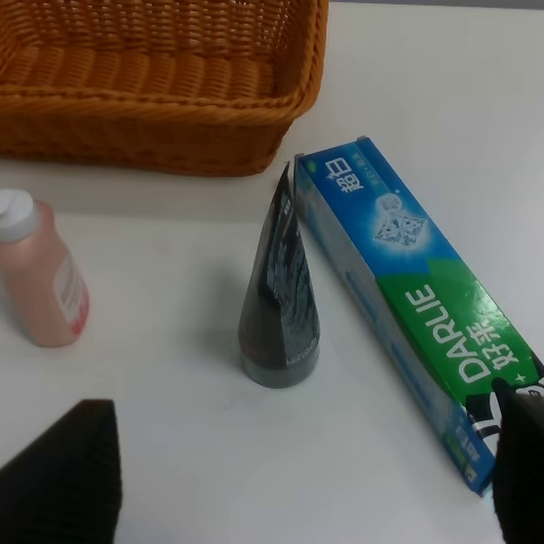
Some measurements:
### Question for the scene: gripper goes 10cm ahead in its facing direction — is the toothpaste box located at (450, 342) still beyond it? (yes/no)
Yes

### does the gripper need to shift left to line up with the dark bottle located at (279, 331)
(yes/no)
Yes

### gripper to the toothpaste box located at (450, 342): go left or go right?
right

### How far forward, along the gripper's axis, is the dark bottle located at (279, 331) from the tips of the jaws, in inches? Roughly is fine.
8

